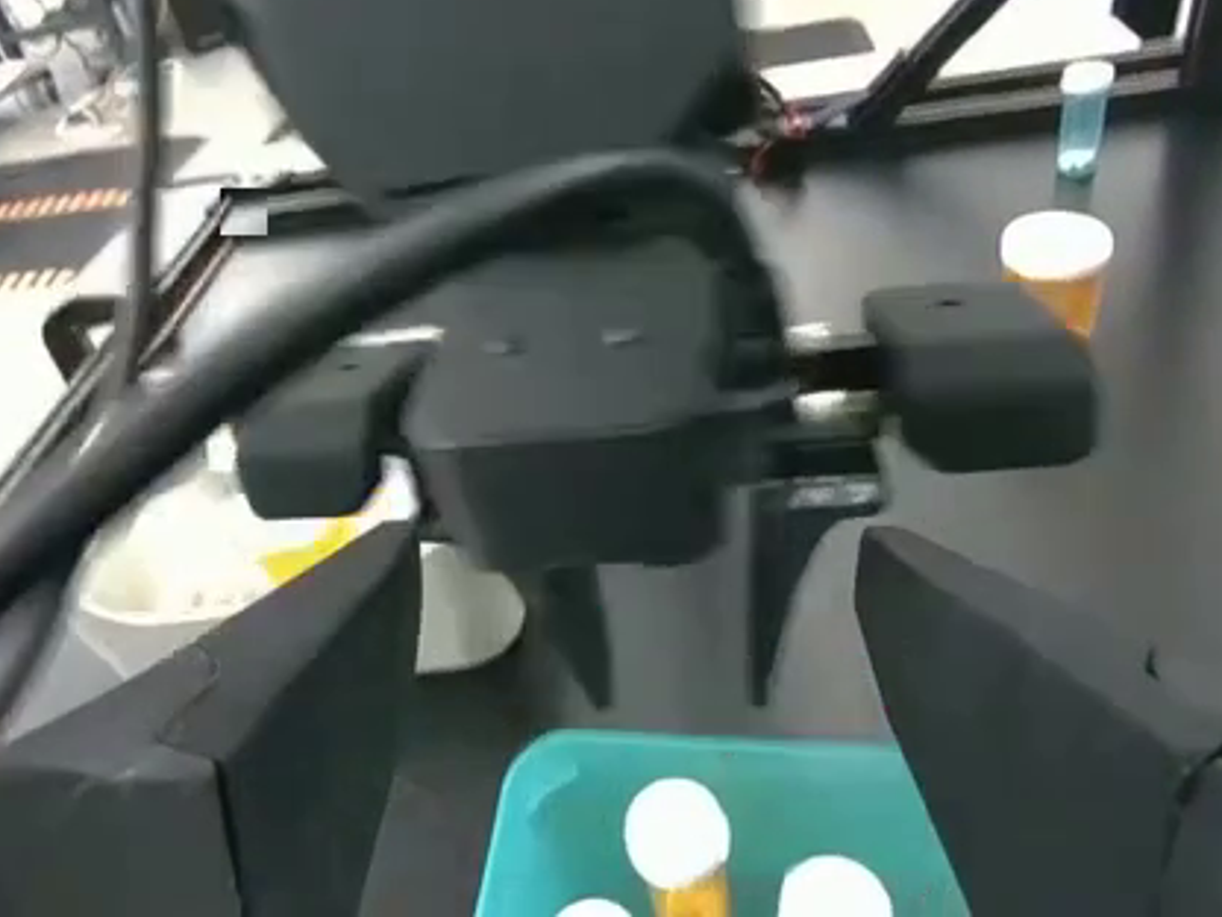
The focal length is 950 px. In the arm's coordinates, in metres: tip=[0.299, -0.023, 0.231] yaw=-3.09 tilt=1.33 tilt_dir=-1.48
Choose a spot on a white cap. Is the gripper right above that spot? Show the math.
White cap: pixel (677, 830)
Spot straight below the gripper: below the image
Offset right in the image ~ -0.004 m
Offset up in the image ~ 0.072 m
Image right, in the arm's axes = (cos(yaw), sin(yaw)) = (cos(-3.09), sin(-3.09)) = (-0.999, -0.052)
Image up, in the arm's axes = (-sin(yaw), cos(yaw)) = (0.052, -0.999)
Move = offset right * image right + offset up * image up = -0.004 * (-0.999, -0.052) + 0.072 * (0.052, -0.999) = (0.008, -0.072) m
New position = tip + move = (0.299, -0.023) + (0.008, -0.072) = (0.307, -0.095) m
Length of the move = sqrt(0.008**2 + (-0.072)**2) = 0.072 m
Lined up (within 0.02 m)? 0.072 >= 0.02, so no
